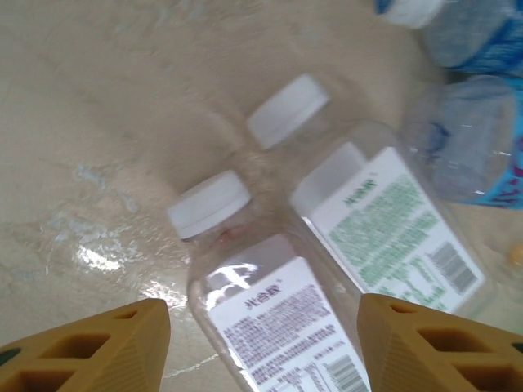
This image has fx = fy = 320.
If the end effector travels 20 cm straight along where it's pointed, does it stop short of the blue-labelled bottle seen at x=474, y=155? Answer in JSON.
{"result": false}
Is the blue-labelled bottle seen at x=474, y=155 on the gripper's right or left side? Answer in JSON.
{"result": "right"}
